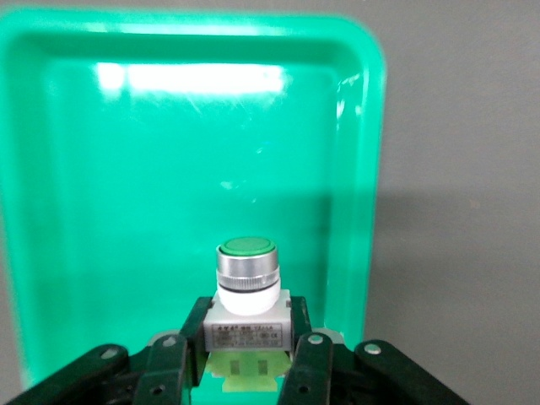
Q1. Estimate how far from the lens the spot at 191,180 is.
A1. 25.6 centimeters

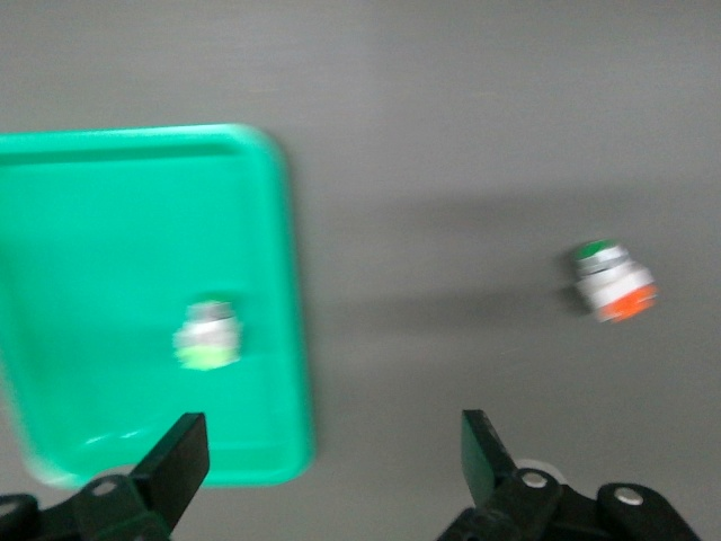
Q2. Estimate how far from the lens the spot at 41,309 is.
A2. 39.8 centimeters

